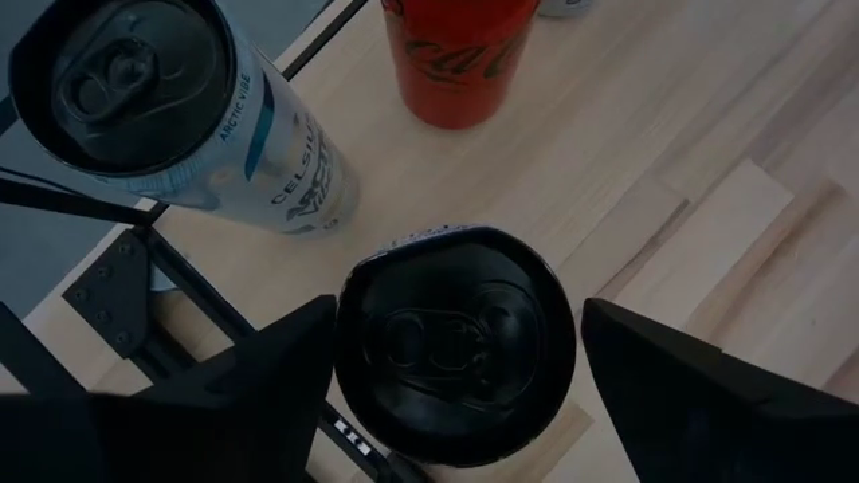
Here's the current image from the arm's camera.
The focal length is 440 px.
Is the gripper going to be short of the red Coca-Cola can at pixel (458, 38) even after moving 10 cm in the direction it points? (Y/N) N.
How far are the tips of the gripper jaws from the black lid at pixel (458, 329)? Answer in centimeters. 1.6
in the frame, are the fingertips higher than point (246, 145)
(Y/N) N.
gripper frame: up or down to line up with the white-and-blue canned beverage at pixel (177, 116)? up
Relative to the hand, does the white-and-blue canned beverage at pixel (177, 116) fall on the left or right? left
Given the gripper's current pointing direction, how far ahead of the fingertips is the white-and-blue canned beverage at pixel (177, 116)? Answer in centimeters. 1.2
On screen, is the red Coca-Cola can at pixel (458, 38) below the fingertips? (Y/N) N.
